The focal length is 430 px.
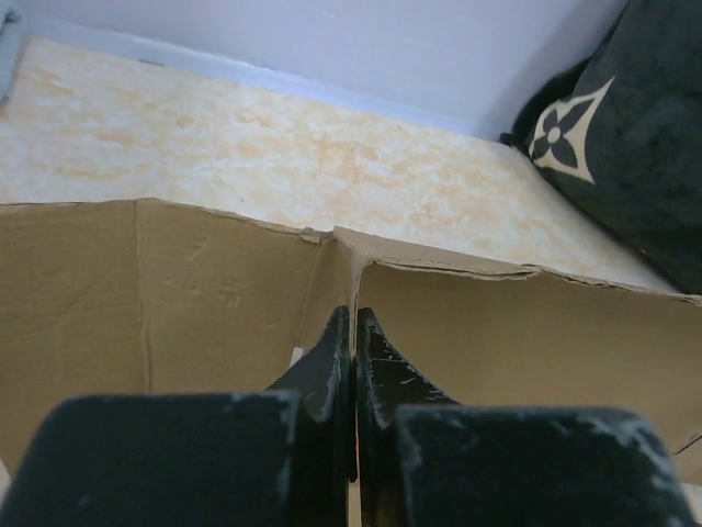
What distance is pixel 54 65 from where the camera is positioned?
1.423ft

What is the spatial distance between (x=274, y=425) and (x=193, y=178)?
408mm

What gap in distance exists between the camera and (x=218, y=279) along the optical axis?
176 millimetres

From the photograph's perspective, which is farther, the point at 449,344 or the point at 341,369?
the point at 449,344

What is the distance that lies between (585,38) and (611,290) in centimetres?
46.8

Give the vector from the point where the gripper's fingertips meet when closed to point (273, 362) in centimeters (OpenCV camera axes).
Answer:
(-4.0, 2.7, 5.1)

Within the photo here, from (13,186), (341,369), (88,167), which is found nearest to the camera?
(341,369)

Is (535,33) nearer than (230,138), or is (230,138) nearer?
(230,138)

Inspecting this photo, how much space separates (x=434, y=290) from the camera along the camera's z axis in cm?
19.2

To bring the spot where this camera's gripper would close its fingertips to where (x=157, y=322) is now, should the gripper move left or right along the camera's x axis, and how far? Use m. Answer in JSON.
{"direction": "left", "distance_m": 0.084}

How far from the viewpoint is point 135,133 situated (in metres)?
0.413

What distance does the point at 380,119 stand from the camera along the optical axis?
1.812 feet

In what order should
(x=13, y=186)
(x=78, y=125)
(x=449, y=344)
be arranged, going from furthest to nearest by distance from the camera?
(x=78, y=125) > (x=13, y=186) > (x=449, y=344)

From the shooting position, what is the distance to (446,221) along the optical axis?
476 mm

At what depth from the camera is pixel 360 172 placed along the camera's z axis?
0.478m

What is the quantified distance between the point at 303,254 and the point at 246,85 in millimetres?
407

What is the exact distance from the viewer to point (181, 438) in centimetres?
3.2

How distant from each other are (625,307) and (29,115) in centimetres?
49.4

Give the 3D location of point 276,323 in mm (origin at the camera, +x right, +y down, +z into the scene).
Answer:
(-35, 26, 191)

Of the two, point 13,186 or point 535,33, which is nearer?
point 13,186

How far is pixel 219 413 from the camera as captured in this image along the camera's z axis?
3.3cm

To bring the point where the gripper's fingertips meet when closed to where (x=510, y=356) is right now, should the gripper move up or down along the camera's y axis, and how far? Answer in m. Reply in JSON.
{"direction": "down", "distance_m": 0.028}

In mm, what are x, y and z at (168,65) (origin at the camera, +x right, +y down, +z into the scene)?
(-218, -230, 492)

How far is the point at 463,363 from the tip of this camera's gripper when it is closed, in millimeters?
89

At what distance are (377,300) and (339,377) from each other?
0.098 metres

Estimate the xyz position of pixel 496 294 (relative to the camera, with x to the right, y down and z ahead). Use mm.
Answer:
(65, 14, 200)

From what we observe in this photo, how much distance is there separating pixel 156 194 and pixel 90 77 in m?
0.175
